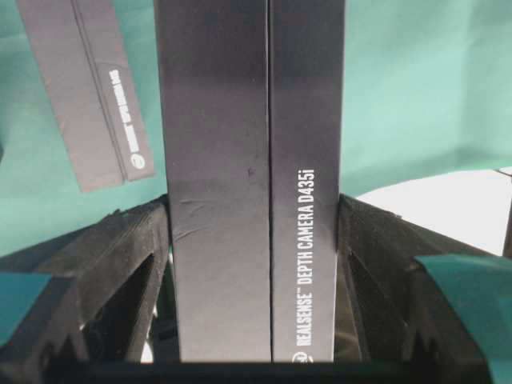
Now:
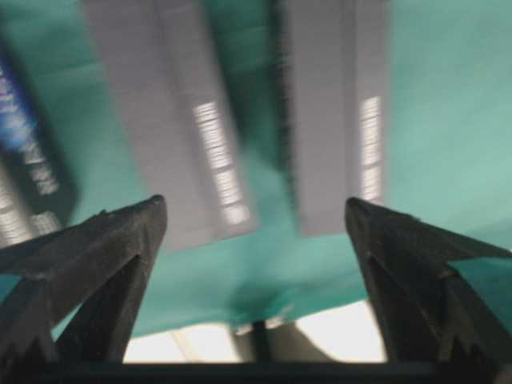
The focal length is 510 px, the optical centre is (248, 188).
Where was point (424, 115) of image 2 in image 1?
hidden
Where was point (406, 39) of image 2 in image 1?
hidden
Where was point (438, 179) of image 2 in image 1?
hidden
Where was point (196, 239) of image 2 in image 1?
[108, 181]
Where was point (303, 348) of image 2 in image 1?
hidden
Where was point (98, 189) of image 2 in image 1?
[20, 144]
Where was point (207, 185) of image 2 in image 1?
[116, 136]
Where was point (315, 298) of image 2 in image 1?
hidden
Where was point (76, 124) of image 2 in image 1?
out of view
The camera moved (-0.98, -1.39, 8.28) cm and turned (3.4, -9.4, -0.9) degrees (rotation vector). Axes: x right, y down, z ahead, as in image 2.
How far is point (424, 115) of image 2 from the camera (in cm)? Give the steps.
Match in image 1: hidden, so can't triangulate
Depth by eye ≈ 37.1 cm
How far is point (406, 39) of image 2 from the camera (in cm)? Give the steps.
Match in image 1: hidden, so can't triangulate
Depth by eye ≈ 34.4 cm
